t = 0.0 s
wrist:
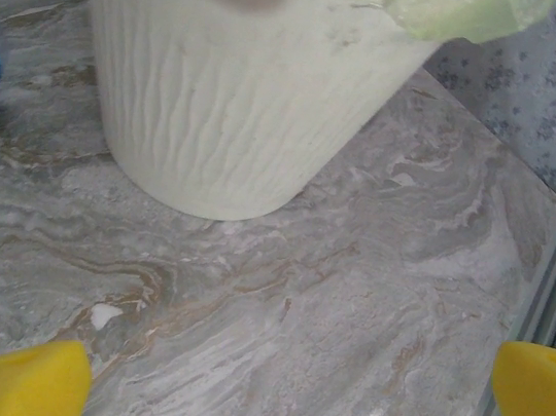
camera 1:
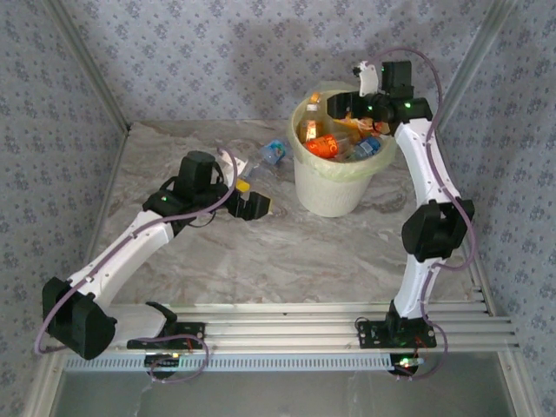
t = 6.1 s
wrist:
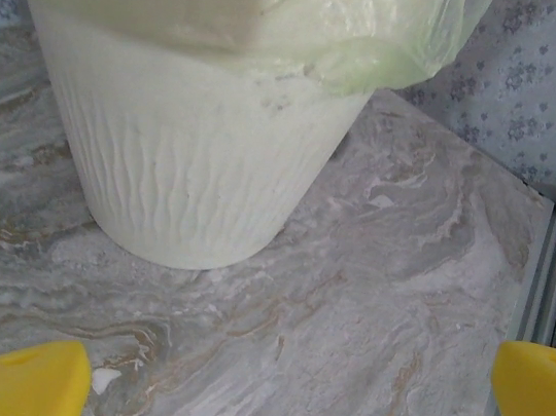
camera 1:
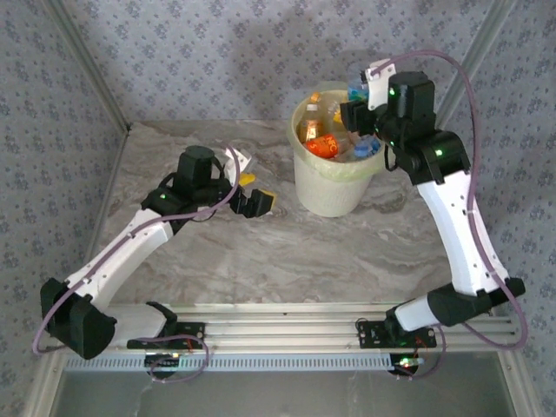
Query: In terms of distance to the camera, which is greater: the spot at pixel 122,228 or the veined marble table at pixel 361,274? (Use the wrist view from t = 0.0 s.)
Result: veined marble table at pixel 361,274
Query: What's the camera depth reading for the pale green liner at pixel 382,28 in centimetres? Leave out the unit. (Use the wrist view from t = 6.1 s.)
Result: 17.2
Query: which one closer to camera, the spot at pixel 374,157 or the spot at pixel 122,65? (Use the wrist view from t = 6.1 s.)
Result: spot at pixel 122,65
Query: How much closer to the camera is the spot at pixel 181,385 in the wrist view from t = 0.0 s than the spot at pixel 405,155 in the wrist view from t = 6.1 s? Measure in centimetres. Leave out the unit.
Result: 28.1
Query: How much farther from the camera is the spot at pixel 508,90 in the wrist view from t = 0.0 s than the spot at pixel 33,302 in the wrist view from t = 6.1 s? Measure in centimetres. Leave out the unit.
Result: 31.3
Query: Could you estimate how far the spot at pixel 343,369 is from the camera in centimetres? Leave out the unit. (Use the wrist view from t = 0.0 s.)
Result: 35.1
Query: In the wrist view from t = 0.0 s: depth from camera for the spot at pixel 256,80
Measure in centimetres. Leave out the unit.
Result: 21.5
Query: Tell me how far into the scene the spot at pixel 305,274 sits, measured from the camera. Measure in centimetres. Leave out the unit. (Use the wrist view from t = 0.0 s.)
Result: 38.2
